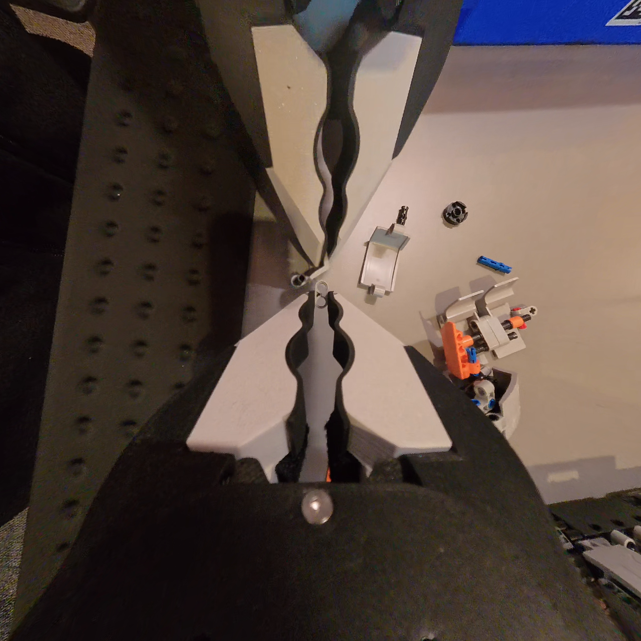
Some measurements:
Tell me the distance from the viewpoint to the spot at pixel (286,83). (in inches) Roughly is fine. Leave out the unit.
4
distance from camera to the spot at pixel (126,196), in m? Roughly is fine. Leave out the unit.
0.15
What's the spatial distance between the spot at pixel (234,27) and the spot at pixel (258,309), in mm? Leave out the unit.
127
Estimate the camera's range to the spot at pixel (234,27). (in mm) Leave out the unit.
83
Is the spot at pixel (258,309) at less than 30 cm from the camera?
yes
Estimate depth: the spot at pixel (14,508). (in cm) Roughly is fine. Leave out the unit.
16
